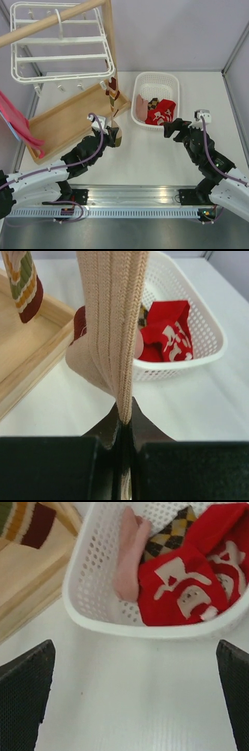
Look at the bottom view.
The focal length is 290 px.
### Is the checkered sock located at [169, 531] left or right of the robot hand?
Right, no doubt.

### Distance from the jaw tips to the pink sock located at [128, 553] along the approach axis?
Estimated 9.6 inches.

### Give me the range from the camera to the checkered sock located at [169, 531].
I'd say 16.7 inches.

